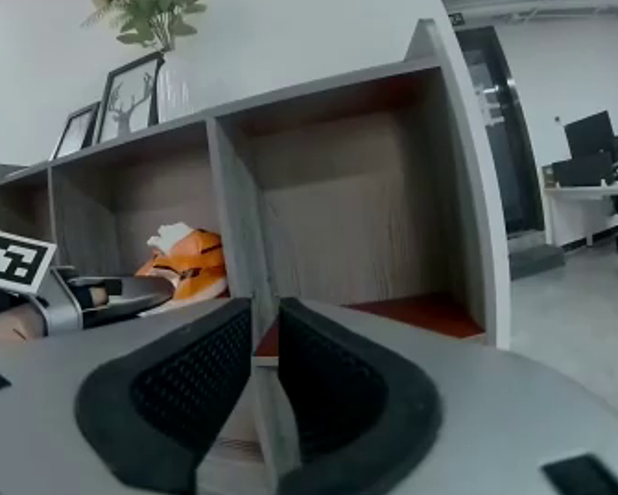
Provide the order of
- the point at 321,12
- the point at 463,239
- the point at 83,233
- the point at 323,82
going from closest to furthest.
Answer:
the point at 323,82 → the point at 463,239 → the point at 321,12 → the point at 83,233

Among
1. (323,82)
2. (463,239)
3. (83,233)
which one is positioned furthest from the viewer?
(83,233)

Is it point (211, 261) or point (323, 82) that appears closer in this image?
point (323, 82)

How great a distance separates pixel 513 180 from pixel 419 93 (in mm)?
3021

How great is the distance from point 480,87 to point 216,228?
10.647 ft

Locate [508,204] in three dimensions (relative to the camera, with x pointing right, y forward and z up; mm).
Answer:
(2043, 2597, 327)

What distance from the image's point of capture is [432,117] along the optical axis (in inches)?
12.05

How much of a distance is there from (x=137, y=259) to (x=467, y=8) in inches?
134.77

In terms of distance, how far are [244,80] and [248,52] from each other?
0.169 ft

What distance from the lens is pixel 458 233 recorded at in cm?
31.8

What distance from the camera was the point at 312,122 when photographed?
14.30 inches

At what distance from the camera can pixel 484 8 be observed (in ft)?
6.487

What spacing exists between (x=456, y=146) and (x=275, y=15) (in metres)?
0.359

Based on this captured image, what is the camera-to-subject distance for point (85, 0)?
0.394 metres

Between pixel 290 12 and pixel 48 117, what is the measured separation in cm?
65.2

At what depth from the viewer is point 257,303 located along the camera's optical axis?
0.354 meters

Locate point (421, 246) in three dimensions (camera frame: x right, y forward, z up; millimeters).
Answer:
(159, 398, -3)

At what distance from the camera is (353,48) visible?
350 millimetres

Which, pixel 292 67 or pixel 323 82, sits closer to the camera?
pixel 323 82

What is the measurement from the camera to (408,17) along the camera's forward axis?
328 mm

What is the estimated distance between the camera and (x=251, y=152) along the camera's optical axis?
38.7 centimetres

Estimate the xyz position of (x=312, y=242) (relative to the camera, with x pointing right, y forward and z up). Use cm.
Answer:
(0.6, 41.9, 0.6)

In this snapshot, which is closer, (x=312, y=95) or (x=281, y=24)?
(x=312, y=95)
